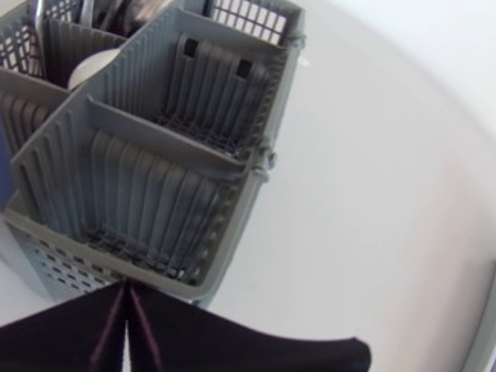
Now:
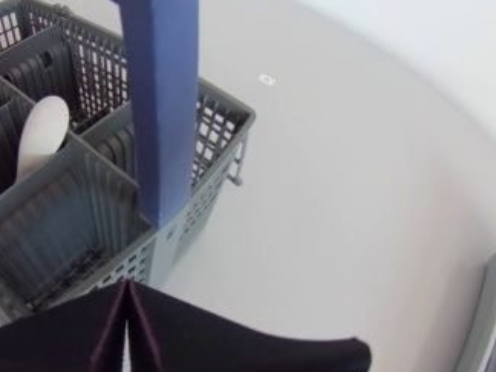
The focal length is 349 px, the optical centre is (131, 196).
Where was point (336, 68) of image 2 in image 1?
[365, 64]
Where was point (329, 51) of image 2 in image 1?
[360, 49]
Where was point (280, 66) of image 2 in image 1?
[316, 54]
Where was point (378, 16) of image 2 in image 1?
[407, 25]
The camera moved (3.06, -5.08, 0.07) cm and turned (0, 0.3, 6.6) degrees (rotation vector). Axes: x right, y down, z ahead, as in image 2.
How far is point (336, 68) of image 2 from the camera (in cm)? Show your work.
Same point in image 1: (365, 64)
Lens distortion: too large to triangulate
Depth by eye ≈ 38.6 cm
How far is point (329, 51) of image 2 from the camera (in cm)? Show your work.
Same point in image 1: (360, 49)
Lens distortion: too large to triangulate
Depth by eye ≈ 40.7 cm
